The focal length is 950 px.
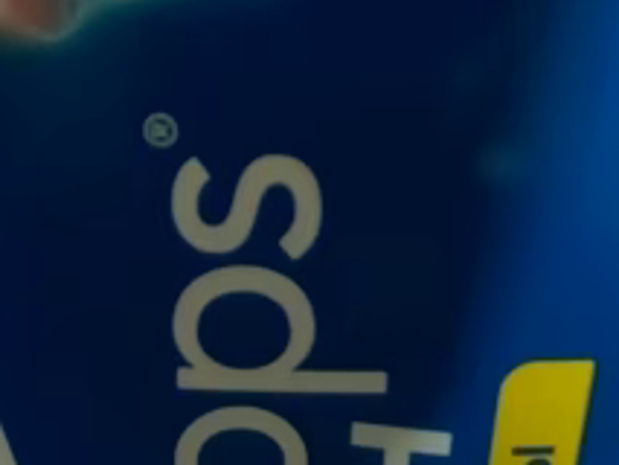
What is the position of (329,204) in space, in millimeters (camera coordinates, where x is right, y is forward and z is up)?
(1, 51, 1)

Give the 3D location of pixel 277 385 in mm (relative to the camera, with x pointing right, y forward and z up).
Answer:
(-2, 54, -9)

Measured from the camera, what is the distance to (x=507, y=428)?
0.06 metres

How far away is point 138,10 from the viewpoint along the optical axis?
4.7cm

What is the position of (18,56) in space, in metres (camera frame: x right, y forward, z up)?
(-0.015, 0.048, 0.009)

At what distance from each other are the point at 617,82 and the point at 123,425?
3.4 cm

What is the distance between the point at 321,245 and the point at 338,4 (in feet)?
0.04

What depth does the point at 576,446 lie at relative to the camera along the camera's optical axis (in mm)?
57

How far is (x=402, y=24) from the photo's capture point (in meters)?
0.05

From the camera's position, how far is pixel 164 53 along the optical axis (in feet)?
0.16

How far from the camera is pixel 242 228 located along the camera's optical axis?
5.1 cm

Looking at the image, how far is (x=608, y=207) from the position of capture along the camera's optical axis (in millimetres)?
52

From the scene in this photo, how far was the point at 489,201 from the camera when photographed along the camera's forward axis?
0.168 feet

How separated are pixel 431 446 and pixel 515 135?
1.9 cm

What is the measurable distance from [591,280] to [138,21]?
0.03 meters

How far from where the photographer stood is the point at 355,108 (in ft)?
0.16
